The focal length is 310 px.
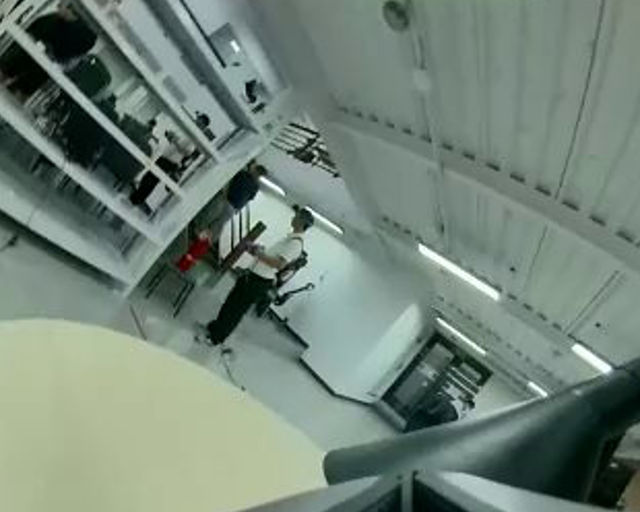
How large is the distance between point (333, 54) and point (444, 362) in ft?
14.83

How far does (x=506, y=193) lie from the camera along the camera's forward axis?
7.395 feet

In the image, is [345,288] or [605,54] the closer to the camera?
[605,54]

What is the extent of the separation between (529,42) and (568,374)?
454.6 cm

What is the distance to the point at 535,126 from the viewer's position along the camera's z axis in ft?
5.88

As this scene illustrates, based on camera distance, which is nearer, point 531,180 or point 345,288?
point 531,180

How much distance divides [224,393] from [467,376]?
4.65 m

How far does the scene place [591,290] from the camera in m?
2.28

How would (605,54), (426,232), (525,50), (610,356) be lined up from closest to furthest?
1. (605,54)
2. (525,50)
3. (610,356)
4. (426,232)

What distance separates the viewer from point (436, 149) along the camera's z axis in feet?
8.51

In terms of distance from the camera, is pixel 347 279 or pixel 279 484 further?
pixel 347 279

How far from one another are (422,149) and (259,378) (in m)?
3.03

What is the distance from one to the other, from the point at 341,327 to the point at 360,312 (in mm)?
415

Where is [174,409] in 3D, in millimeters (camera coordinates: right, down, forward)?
(-320, 304, 609)

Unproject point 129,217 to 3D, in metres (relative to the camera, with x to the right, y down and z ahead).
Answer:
(-1.600, -0.356, 2.621)

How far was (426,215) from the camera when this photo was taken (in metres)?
4.06

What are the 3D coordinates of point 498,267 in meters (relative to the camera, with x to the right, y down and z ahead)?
(2.192, 0.079, 3.479)

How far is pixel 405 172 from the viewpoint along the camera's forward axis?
3643 mm

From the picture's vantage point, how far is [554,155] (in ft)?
5.92

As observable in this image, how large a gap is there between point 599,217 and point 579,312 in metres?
1.53

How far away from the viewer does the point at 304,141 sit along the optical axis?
6566mm

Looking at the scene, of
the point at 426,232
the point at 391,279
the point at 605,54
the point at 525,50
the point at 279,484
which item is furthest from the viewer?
the point at 391,279

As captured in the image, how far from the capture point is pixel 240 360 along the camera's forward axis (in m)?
3.68
